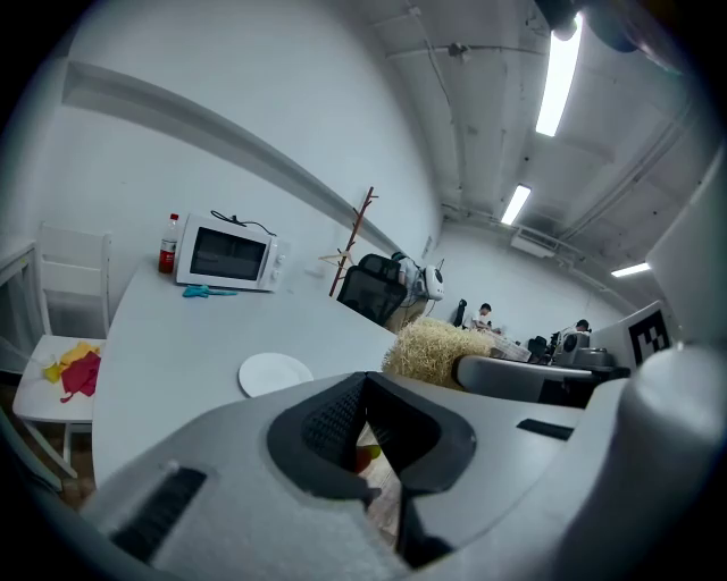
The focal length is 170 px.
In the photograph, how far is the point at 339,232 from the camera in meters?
1.609

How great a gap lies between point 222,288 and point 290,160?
0.853 meters

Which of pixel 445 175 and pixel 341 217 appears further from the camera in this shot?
pixel 445 175

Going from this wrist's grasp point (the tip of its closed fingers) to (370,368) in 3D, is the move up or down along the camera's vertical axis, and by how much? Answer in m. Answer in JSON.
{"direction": "down", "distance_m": 0.180}

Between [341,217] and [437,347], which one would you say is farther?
[341,217]

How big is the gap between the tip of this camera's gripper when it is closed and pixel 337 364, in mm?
373

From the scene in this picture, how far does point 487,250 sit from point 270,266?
15.258 feet

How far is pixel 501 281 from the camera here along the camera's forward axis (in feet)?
11.321

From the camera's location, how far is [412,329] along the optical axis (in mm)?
135

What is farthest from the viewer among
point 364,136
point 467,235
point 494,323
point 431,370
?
point 467,235

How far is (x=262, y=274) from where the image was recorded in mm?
660

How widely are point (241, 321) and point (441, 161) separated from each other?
10.744 feet

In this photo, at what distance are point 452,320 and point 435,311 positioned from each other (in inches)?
18.63

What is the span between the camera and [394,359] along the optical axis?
129 millimetres

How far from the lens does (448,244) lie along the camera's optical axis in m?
4.093

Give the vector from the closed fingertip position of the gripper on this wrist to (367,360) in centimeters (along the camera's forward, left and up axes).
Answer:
(41.5, -0.4, -17.1)

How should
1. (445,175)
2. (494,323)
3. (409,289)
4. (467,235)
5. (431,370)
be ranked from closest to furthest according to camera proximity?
(431,370)
(409,289)
(445,175)
(494,323)
(467,235)

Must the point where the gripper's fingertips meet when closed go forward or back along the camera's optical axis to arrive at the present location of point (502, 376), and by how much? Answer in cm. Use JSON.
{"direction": "back", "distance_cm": 2.1}

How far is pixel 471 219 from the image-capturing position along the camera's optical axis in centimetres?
365.7

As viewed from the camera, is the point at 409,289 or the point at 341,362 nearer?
the point at 341,362

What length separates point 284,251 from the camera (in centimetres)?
71.0

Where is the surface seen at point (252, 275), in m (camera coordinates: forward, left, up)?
(0.635, 0.458, 0.063)

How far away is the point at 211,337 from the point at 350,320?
585mm

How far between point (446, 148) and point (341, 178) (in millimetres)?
1976

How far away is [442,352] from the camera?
0.119 meters

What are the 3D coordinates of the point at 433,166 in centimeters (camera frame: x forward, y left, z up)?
(244.1, -119.4, 213.4)

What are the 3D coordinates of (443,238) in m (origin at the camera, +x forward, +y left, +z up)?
(4.159, -2.097, 1.355)
